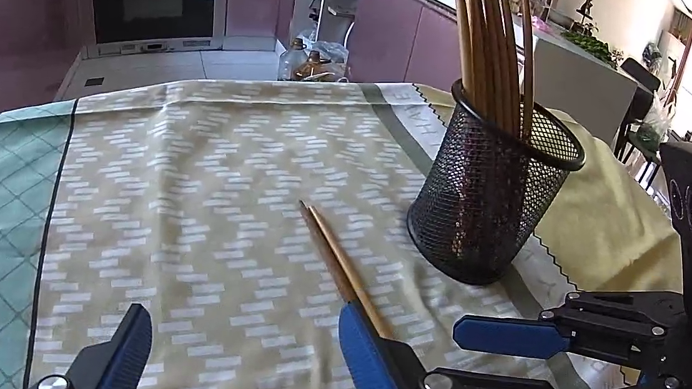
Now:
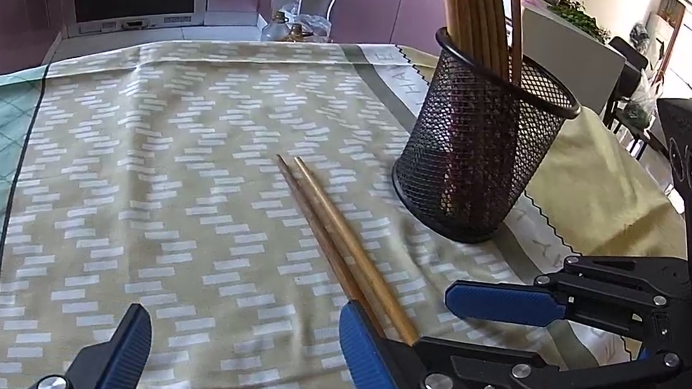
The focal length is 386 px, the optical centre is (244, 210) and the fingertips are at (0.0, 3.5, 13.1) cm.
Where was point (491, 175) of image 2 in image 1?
[500, 221]
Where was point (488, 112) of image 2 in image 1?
[499, 161]
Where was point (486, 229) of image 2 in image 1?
[493, 272]
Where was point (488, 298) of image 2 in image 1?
[494, 332]
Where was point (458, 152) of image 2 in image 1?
[469, 201]
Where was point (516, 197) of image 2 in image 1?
[525, 239]
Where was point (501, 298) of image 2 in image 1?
[506, 332]
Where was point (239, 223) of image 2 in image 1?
[263, 268]
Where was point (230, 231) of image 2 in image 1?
[255, 275]
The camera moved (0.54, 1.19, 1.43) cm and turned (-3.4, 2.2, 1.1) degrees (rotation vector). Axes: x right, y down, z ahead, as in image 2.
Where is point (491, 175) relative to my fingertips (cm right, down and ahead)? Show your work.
Same point in image 1: (500, 221)
Lens distortion: too large to triangulate
Depth: about 16.7 cm
Right of the camera: about 12.6 cm
Down from the camera: about -1.8 cm
Offset = (right, down, depth) - fingertips = (12.6, -1.8, 16.7) - (0.0, 3.5, 13.1) = (12.6, -5.3, 3.6) cm
Between the fingers? no
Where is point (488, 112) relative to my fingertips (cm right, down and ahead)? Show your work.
Same point in image 1: (499, 161)
Lens distortion: too large to triangulate
Depth: about 14.9 cm
Right of the camera: about 11.4 cm
Down from the camera: about -4.6 cm
Offset = (right, down, depth) - fingertips = (11.4, -4.6, 14.9) - (0.0, 3.5, 13.1) = (11.4, -8.1, 1.8) cm
Between the fingers? no
